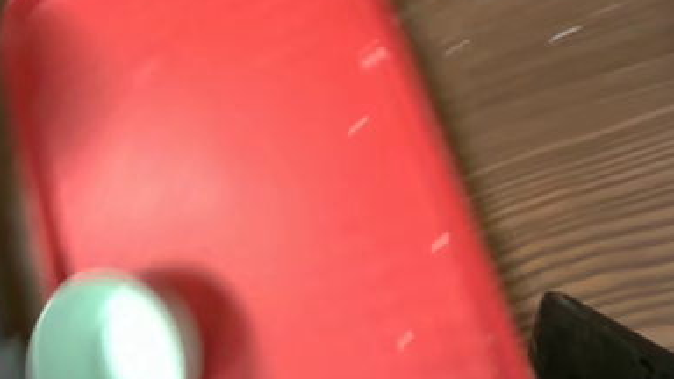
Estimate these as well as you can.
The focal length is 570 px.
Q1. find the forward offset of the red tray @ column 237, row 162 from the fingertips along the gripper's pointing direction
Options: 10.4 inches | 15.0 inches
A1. 10.4 inches

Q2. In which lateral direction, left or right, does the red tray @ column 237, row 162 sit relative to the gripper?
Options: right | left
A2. left

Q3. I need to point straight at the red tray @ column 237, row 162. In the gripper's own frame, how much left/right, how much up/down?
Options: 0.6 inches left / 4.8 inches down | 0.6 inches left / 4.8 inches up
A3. 0.6 inches left / 4.8 inches down

